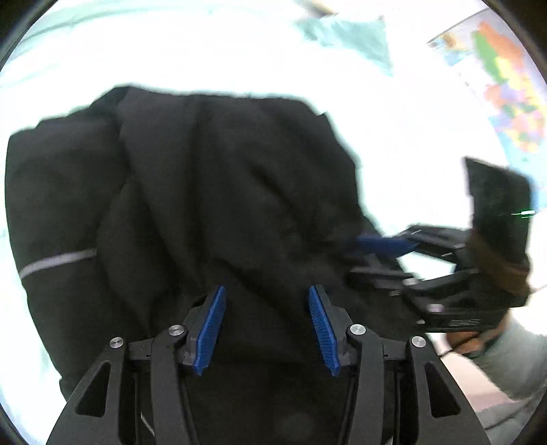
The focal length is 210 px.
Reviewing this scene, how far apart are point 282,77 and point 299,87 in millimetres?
47

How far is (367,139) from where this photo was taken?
0.469 meters

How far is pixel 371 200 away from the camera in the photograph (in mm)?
413

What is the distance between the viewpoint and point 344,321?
0.082m

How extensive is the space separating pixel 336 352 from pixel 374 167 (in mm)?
493

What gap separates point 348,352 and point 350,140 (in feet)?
1.576

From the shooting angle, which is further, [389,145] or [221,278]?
[389,145]

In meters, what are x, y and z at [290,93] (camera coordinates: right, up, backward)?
(0.046, 0.299, -0.387)

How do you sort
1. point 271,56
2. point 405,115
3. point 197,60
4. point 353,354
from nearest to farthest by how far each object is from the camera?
point 353,354
point 197,60
point 271,56
point 405,115

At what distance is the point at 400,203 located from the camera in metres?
0.460

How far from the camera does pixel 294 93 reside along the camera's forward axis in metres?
0.396

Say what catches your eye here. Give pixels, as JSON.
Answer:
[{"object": "black jacket", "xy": [191, 191]}]

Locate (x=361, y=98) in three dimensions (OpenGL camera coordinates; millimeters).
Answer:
(273, 399, -497)

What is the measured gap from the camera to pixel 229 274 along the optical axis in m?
0.137

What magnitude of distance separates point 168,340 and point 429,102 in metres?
1.070

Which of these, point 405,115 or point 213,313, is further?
point 405,115

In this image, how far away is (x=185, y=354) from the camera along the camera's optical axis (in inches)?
2.52

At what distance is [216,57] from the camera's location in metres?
0.316
